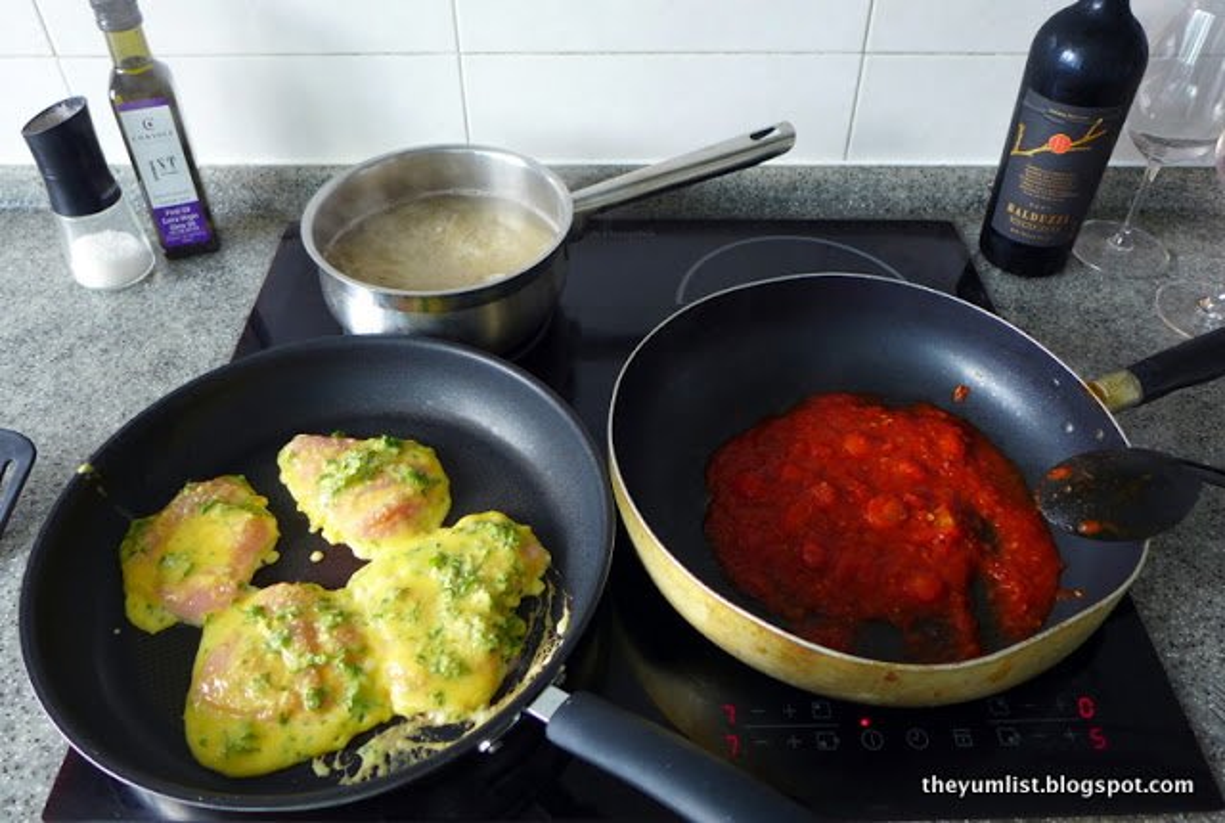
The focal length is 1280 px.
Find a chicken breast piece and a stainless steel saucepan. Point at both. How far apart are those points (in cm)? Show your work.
Chicken breast piece: pixel (450, 613), depth ≈ 66.8 cm
Stainless steel saucepan: pixel (494, 177), depth ≈ 83.2 cm
Offset across the image ≈ 25.8 cm
Depth offset = 83.2 - 66.8 = 16.4 cm
Total distance = √(offset across the image² + depth offset²) = √(25.8² + 16.4²) = 30.6 cm
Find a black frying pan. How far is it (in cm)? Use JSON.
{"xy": [850, 356], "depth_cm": 81.9}
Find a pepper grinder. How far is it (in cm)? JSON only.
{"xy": [87, 200], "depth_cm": 80.6}
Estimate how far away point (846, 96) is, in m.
0.88
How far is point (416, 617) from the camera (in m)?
0.67
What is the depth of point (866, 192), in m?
0.92
